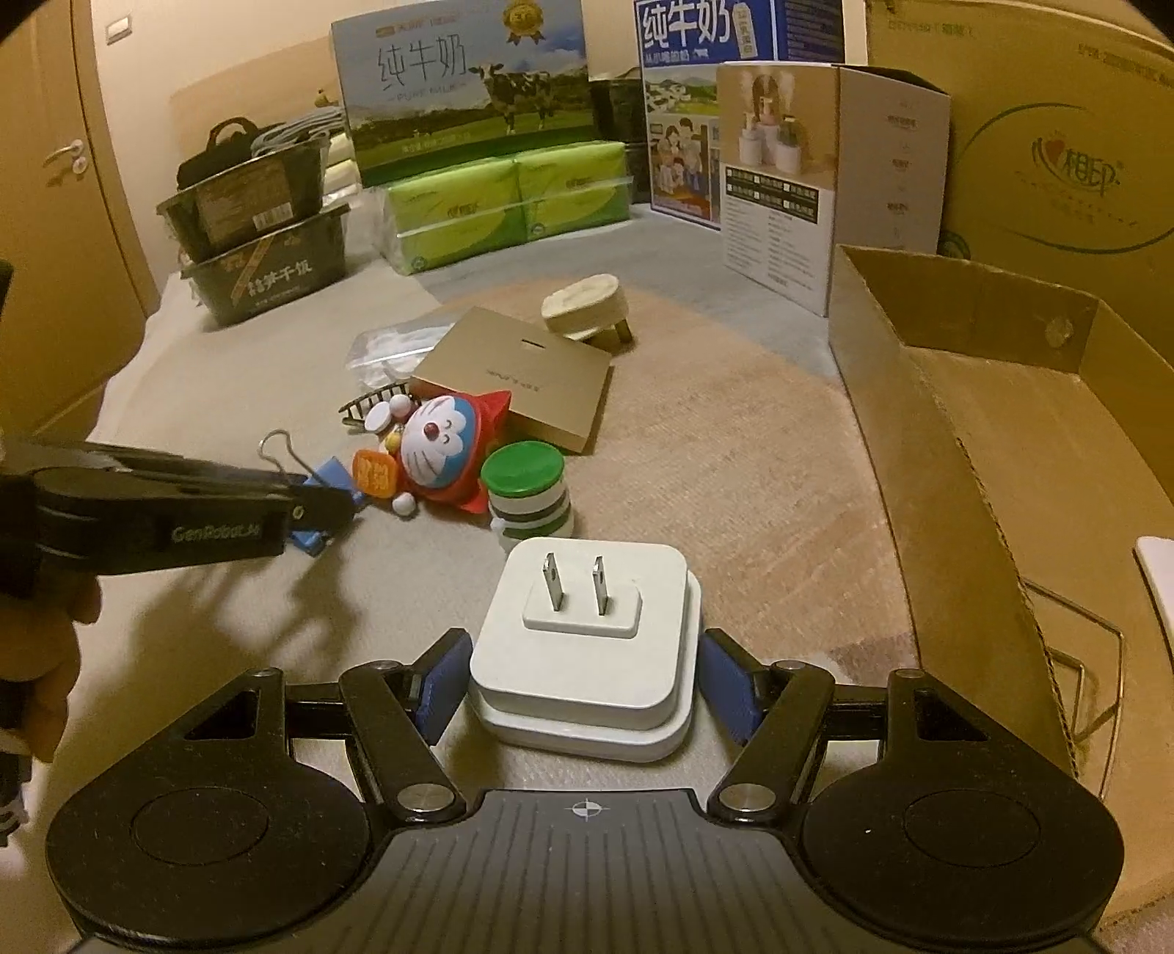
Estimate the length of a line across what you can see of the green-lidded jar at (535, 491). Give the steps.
True size ≈ 2.7 cm
Endpoints: (489, 501), (565, 485)
Size in the image = sqrt((565 - 489)^2 + (501 - 485)^2) = 78 px
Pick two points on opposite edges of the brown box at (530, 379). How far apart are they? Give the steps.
True size ≈ 8.6 cm
Endpoints: (436, 345), (599, 405)
Size in the image = sqrt((599 - 436)^2 + (405 - 345)^2) = 174 px
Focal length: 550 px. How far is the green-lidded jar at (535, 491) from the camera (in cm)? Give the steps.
Distance = focal length * true size / size in the image = 550 * 2.7 / 78 = 19.0 cm
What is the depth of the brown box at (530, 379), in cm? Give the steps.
Distance = focal length * true size / size in the image = 550 * 8.6 / 174 = 27.2 cm
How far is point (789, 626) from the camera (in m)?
0.170
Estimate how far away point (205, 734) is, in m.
0.064
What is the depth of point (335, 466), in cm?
22.9
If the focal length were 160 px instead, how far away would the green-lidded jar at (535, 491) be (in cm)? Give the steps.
Distance = focal length * true size / size in the image = 160 * 2.7 / 78 = 5.5 cm
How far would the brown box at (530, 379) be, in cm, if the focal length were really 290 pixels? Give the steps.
Distance = focal length * true size / size in the image = 290 * 8.6 / 174 = 14.3 cm
